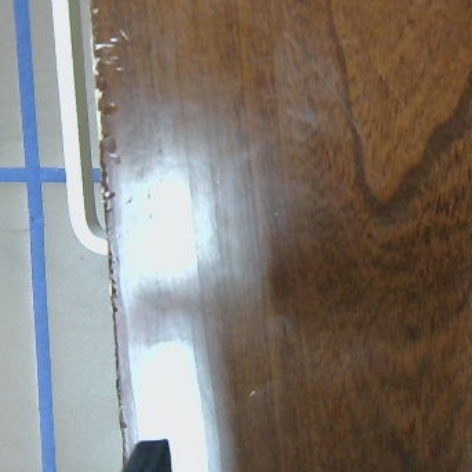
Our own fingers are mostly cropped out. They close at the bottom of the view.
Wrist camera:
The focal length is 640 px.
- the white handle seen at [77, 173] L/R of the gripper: left
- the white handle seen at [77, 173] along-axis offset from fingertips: 130 millimetres
